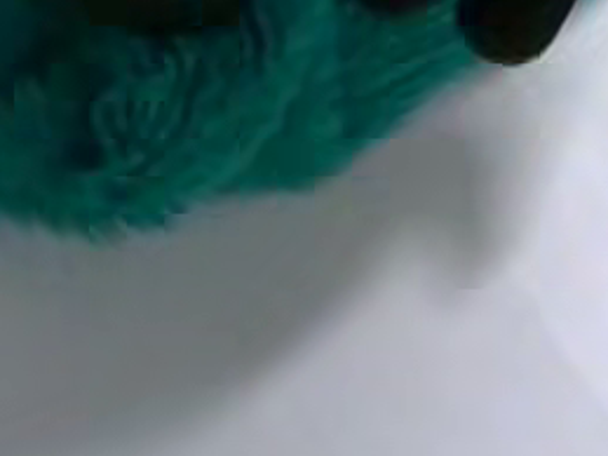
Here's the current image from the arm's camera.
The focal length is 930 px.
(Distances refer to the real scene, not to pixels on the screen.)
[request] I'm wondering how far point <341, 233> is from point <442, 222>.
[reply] 0.023 m
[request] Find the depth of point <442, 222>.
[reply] 0.171 m
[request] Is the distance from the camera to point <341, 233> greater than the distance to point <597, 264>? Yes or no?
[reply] no
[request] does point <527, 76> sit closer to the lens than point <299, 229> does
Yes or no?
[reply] no
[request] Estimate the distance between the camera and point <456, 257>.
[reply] 0.168 m
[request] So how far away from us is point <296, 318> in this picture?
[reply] 0.146 m
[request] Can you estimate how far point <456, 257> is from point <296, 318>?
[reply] 0.037 m
